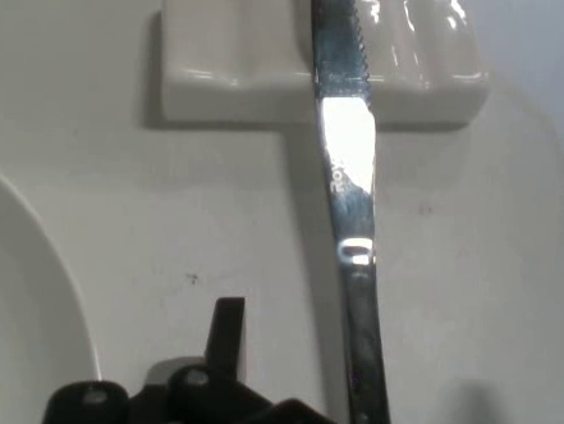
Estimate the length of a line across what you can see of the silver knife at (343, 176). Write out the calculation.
Real size ≈ 1.5 cm
Edge pixels: (326, 178), (373, 173)
Size in pixels = √((373 − 326)² + (178 − 173)²) = 47 px
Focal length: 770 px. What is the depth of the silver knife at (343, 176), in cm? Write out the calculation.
Distance from the camera = focal length × real size ÷ size in pixels = 770 × 1.5 ÷ 47 = 24.6 cm
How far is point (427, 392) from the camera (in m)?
0.226
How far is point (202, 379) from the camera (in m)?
0.127
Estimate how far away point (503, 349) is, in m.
0.234
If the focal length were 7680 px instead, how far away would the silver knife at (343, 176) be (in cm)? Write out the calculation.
Distance from the camera = focal length × real size ÷ size in pixels = 7680 × 1.5 ÷ 47 = 245.1 cm
